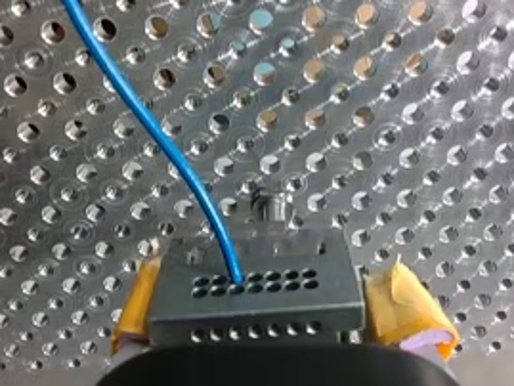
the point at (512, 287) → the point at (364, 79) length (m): 0.133
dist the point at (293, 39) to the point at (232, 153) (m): 0.055
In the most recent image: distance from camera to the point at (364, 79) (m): 0.231
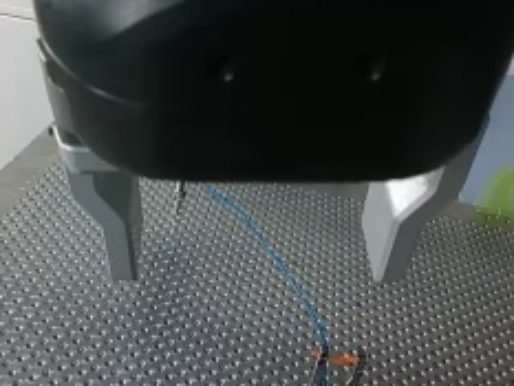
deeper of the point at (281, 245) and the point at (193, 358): point at (281, 245)
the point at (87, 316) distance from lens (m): 0.687
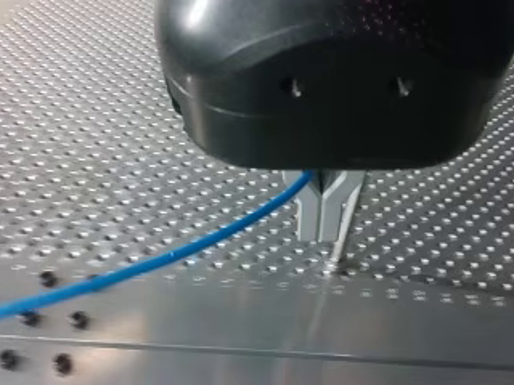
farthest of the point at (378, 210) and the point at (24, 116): point at (24, 116)
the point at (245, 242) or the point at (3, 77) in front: point at (245, 242)
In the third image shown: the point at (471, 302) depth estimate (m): 0.346
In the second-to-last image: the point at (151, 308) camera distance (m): 0.719
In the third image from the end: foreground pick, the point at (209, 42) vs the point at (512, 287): point at (209, 42)
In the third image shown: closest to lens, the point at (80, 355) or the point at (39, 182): point at (80, 355)
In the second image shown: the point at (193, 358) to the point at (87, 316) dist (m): 0.123
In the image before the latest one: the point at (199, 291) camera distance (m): 0.762
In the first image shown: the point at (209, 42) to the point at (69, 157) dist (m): 0.079
